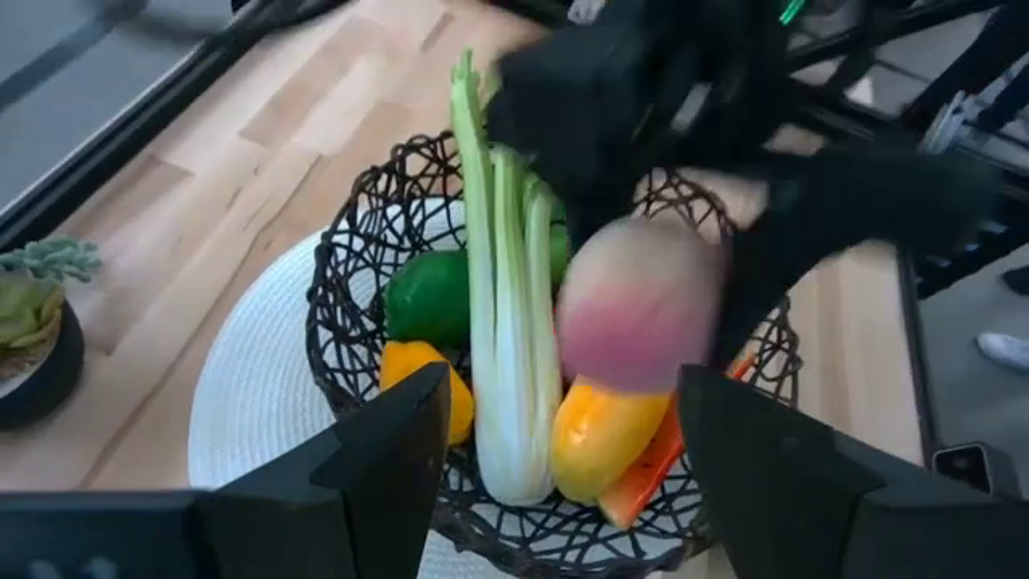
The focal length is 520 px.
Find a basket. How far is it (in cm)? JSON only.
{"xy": [348, 256], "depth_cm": 32.8}
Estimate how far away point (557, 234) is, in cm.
36.5
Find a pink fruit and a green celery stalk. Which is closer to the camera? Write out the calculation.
Pink fruit: at (639, 301), depth ≈ 16.3 cm
Green celery stalk: at (507, 322), depth ≈ 32.0 cm
Comparison: 16.3 < 32.0
Closer to the camera: pink fruit
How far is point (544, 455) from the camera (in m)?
0.308
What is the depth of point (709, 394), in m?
0.091
